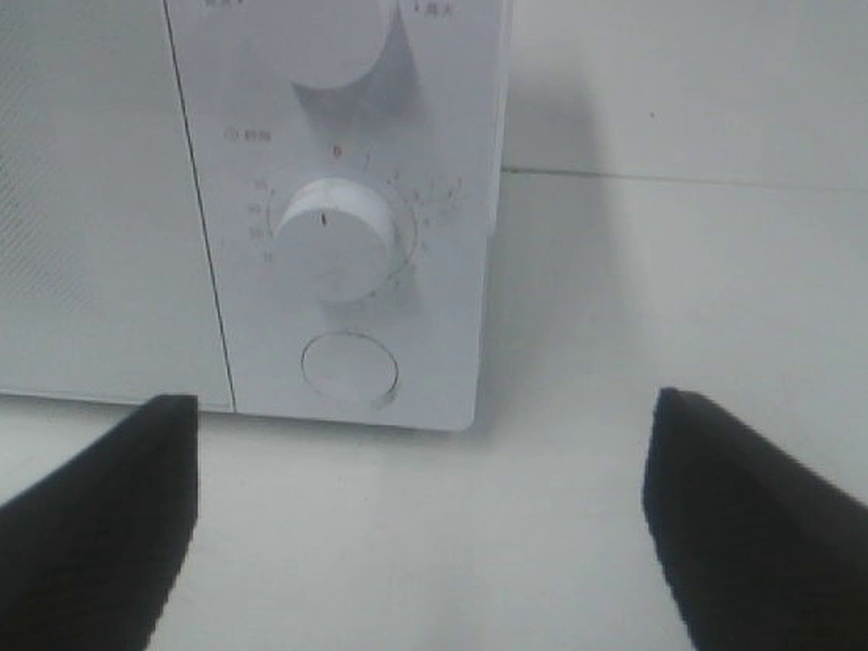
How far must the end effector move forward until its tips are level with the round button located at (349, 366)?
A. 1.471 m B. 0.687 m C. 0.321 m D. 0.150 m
D
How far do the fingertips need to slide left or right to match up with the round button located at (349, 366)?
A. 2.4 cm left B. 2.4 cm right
A
